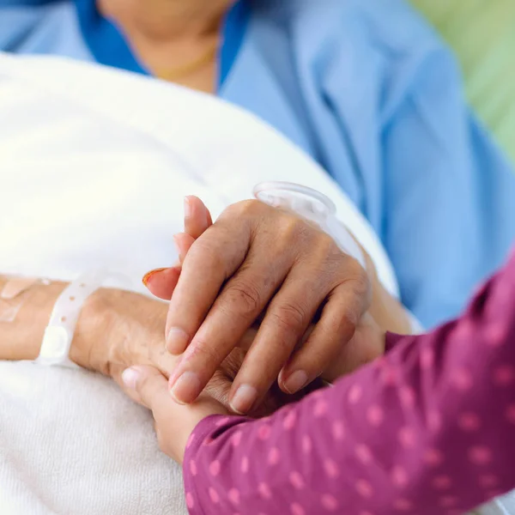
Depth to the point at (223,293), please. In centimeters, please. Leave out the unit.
53.3

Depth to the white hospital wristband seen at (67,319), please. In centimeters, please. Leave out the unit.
59.4

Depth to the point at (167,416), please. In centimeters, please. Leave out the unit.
53.2

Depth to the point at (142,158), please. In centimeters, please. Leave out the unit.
68.3

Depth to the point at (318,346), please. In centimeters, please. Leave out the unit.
53.3

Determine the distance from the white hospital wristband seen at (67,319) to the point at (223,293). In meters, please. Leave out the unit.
0.112

